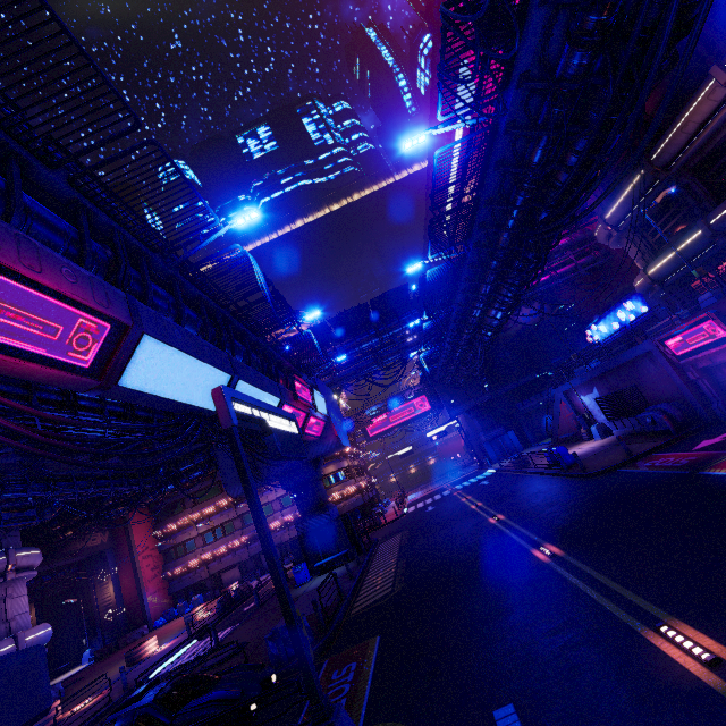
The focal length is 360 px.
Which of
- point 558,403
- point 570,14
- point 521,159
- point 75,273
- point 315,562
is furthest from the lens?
point 558,403

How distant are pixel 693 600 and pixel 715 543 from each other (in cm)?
224

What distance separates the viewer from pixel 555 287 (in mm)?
38031

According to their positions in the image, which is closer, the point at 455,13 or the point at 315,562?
the point at 455,13

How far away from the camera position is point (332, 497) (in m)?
40.8

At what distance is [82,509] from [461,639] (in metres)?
34.2

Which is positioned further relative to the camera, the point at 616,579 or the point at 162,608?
the point at 162,608

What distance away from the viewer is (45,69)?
6.36 metres

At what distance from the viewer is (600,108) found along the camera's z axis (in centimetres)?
1060

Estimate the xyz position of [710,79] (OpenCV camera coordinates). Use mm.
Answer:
(15340, -12487, 16016)

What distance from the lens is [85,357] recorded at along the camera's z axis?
766cm

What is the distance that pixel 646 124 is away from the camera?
67.4 ft

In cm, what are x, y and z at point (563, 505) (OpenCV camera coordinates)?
(868, 617, 1573)

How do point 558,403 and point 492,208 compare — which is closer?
point 492,208

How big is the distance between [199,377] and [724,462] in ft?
57.7

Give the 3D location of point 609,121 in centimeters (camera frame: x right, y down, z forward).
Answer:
(739, -722, 1087)

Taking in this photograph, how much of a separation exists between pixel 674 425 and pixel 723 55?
16.8 metres

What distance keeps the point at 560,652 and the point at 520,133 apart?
13.6 metres

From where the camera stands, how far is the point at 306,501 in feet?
90.3

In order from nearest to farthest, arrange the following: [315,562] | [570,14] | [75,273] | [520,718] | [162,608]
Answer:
[520,718] < [75,273] < [570,14] < [315,562] < [162,608]

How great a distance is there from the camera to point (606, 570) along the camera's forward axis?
892cm

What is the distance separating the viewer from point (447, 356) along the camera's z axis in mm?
37406

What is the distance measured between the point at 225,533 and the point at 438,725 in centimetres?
4216
